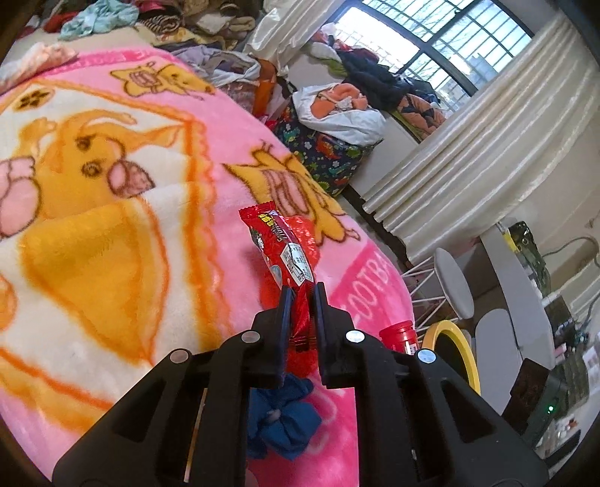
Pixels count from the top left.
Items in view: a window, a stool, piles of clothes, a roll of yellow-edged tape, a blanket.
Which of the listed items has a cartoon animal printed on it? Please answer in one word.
Blanket

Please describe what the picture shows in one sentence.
A black two-fingered gripper holds a shiny red package above a brightly patterned surface in a cluttered room with heaps of garments and a barred window.

What distance is the glossy red snack wrapper seen at column 281, row 247 from the camera at? Use metres. Roughly is fine.
approximately 0.14 m

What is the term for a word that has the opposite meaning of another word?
An antonym

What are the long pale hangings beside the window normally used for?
They are normally used to block light and provide privacy.

